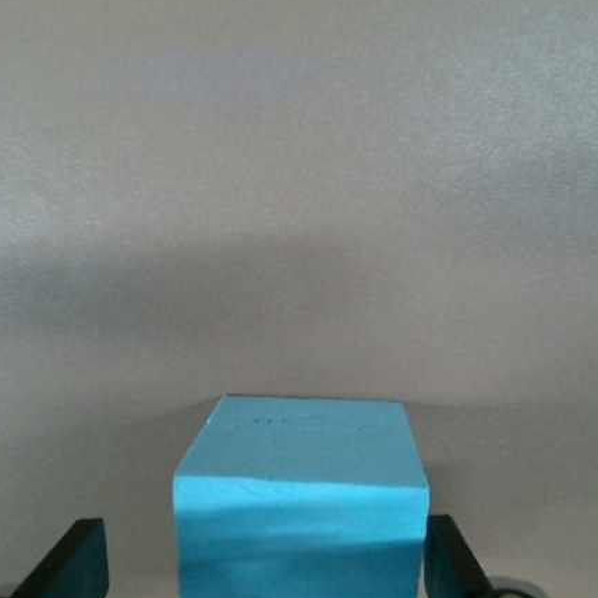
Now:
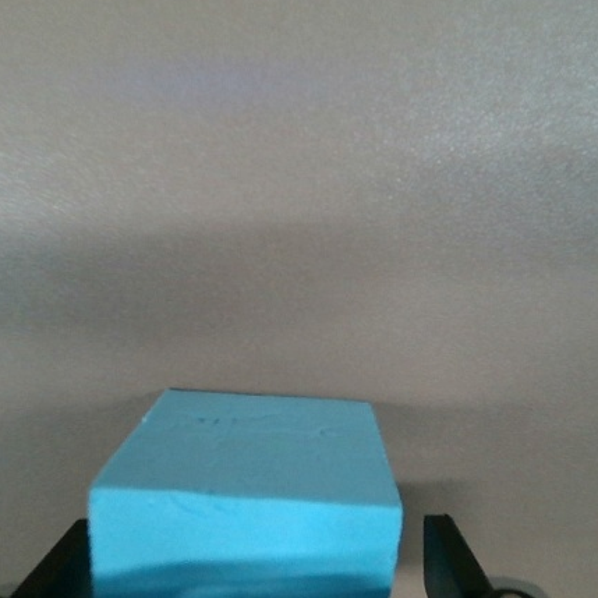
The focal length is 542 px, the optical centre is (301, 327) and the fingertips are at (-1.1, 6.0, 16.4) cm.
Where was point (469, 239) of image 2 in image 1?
[484, 256]
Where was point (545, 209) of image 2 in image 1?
[552, 227]
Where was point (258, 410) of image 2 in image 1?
[304, 411]
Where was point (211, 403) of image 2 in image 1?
[263, 406]
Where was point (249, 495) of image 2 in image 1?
[302, 480]
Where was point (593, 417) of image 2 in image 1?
out of view
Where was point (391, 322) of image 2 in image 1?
[417, 331]
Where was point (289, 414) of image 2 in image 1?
[331, 414]
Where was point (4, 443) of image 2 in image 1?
[86, 444]
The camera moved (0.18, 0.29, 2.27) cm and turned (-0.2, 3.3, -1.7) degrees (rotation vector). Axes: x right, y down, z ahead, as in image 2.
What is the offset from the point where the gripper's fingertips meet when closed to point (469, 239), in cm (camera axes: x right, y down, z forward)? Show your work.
Match in image 1: (484, 256)
Lens distortion: small
With the camera's turn undone = (484, 256) rotated by (0.2, -3.3, 1.7) degrees = (452, 260)
Shift in y = 260 - 239 = 21 px
Pixels from centre = 260 - 327 = -67 px
Depth = (focal length * move down - pixels from centre * move ahead) / shift = (542 * 0.29 - (-67) * 2.27) / 21 = (157.18 - (-152.09)) / 21 = 309.27 / 21 = 14.7 cm
Right of the camera = (x - centre x) * depth / focal length = (469 - 301) * 14.7 / 542 = 4.6 cm
Down from the camera = (y - centre y) * depth / focal length = (239 - 327) * 14.7 / 542 = -2.4 cm
From the fingertips = (right, down, depth) - fingertips = (4.6, -2.4, 14.7) - (-1.1, 6.0, 16.4) = (5.7, -8.4, -1.7) cm
Between the fingers? no
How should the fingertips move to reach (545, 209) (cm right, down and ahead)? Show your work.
Match in image 1: (552, 227)
Lens distortion: small
With the camera's turn undone = (552, 227) rotated by (0.2, -3.3, 1.7) degrees = (518, 234)
Shift in x = 518 - 545 = -27 px
Pixels from centre = 518 - 301 = 217 px
Depth = (focal length * move right - pixels from centre * move ahead) / shift = (542 * 0.18 - 217 * 2.27) / (-27) = (97.56 - 492.59) / (-27) = -395.03 / (-27) = 14.6 cm
Right of the camera = (x - centre x) * depth / focal length = (545 - 301) * 14.6 / 542 = 6.6 cm
Down from the camera = (y - centre y) * depth / focal length = (209 - 327) * 14.6 / 542 = -3.2 cm
From the fingertips = (right, down, depth) - fingertips = (6.6, -3.2, 14.6) - (-1.1, 6.0, 16.4) = (7.7, -9.2, -1.8) cm
Between the fingers? no
